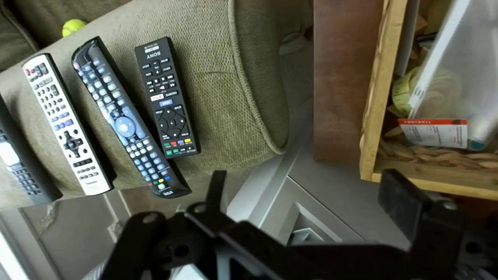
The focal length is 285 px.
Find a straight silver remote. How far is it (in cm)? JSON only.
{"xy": [67, 126], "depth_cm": 37.7}
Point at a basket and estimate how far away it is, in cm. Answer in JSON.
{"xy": [382, 90], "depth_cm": 27.0}
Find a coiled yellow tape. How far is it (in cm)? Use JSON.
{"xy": [403, 91], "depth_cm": 31.6}
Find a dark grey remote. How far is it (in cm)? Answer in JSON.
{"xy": [23, 163], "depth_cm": 43.7}
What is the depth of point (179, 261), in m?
0.114
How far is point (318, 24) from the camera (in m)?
0.376
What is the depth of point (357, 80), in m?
0.382
